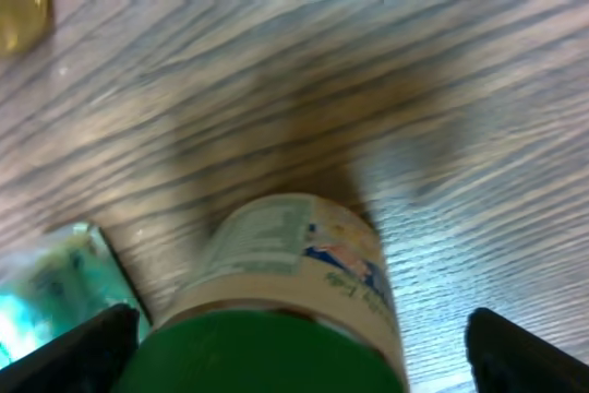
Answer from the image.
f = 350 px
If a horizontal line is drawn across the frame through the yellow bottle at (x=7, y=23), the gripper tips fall below it.
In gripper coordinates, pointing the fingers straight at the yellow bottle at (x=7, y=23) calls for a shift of 94 millimetres to the left and 74 millimetres up.
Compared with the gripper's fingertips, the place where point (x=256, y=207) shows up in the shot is higher.
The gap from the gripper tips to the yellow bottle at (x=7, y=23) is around 129 millimetres.
